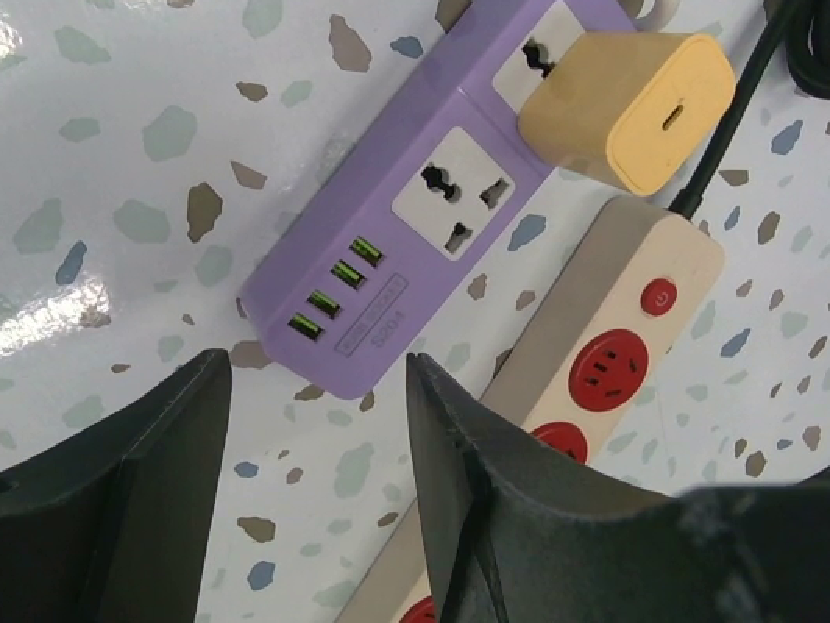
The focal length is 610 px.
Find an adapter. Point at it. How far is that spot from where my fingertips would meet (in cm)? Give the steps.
Where the fingertips would meet: at (316, 360), depth ≈ 14.8 cm
Adapter: at (626, 111), depth ≈ 15.8 cm
Forward = object depth − fingertip depth = 15.8 − 14.8 = 1.0 cm
Right of the fingertips ≈ 8.0 cm
Down from the fingertips ≈ -6.3 cm
Straight-line distance = √(forward² + right² + down²) = √(1.0² + 8.0² + (-6.3)²) = 10.2 cm
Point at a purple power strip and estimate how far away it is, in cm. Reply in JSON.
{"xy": [450, 192], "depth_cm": 20.2}
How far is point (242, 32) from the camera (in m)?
0.194
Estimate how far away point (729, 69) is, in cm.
16.3
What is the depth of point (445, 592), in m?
0.093
